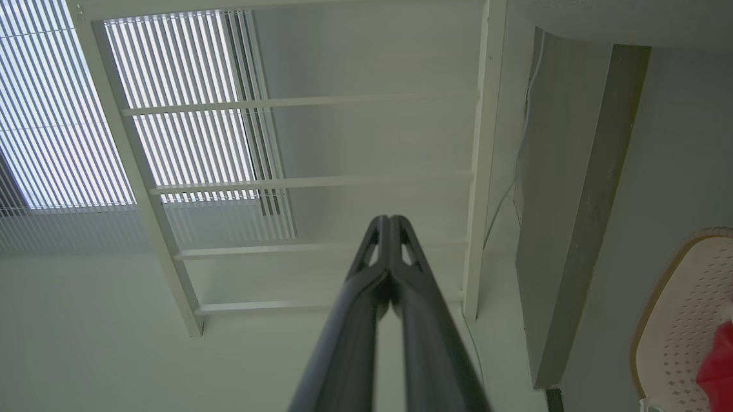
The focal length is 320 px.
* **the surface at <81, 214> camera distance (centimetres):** 114.8
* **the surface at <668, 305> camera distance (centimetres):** 38.0
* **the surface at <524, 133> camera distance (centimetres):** 88.9
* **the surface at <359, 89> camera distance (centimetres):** 94.6
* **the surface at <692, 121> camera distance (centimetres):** 44.1
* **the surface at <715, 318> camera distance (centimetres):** 37.8
